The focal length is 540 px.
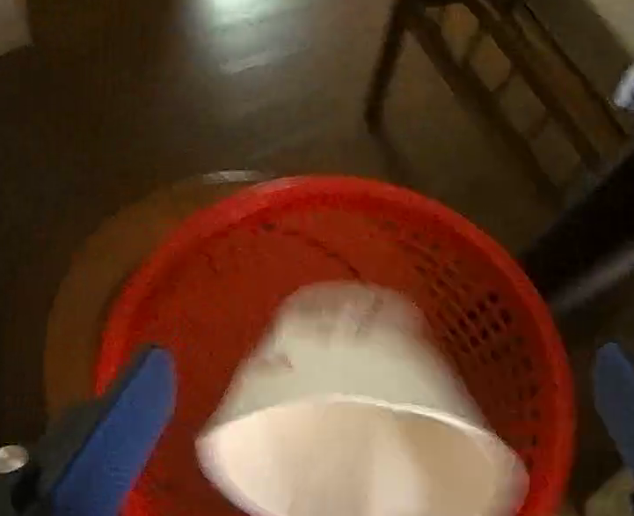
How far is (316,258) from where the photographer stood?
0.279m

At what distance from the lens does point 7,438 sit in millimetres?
695

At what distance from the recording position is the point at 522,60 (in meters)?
0.509

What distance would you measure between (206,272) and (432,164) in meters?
0.742

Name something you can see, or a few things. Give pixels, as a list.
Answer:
- red basket (336, 408)
- blurred white paper cup (362, 443)

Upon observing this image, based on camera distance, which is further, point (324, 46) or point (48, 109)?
point (324, 46)

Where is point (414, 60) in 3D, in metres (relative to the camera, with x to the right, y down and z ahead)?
(0.194, -0.399, 1.031)

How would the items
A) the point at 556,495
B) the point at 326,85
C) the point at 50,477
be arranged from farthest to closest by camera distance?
the point at 326,85, the point at 556,495, the point at 50,477

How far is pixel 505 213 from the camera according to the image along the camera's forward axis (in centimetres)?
89.7

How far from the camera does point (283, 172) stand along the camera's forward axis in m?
0.912

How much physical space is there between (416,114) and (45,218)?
0.696m

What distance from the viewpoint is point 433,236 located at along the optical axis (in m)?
0.264

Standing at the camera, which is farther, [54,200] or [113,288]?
[54,200]

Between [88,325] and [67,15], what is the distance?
3.124ft

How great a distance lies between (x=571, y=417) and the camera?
0.224m

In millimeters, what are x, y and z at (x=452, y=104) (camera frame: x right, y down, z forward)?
(258, -293, 986)

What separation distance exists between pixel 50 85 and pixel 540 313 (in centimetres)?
102.6

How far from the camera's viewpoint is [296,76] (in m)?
1.003
